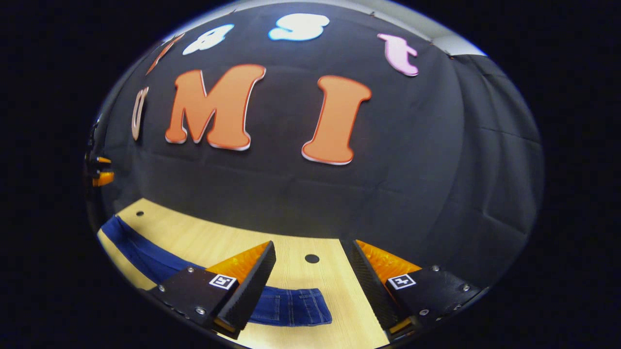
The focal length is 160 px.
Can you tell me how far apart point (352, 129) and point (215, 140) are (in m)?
0.448

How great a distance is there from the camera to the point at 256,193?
541 millimetres

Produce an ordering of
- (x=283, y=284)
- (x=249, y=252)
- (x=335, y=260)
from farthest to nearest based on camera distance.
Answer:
(x=335, y=260), (x=283, y=284), (x=249, y=252)

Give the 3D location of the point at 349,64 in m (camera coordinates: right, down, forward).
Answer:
(0.112, -0.386, 0.334)

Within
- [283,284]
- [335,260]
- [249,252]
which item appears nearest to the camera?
[249,252]

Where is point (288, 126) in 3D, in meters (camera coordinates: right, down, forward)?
(-0.069, -0.178, 0.440)

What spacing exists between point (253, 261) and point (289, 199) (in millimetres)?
460

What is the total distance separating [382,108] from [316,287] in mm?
680

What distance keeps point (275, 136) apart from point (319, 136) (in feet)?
0.439

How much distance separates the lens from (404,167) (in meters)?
0.507

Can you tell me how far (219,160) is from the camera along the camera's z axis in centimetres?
47.6

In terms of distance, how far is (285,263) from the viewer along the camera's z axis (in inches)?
18.35

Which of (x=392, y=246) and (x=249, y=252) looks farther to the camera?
(x=392, y=246)

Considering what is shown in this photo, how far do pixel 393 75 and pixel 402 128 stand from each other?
0.701 feet

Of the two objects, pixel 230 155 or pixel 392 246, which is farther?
pixel 392 246

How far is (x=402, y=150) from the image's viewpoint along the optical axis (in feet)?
1.568

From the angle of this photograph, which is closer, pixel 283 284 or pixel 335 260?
pixel 283 284

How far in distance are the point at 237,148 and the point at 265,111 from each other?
6.41 inches

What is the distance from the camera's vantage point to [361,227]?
0.634m

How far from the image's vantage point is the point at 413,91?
0.370 m

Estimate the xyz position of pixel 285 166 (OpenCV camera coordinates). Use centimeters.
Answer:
(-8.3, -4.4, 50.0)

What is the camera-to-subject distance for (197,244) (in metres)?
0.424

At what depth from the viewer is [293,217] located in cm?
60.0
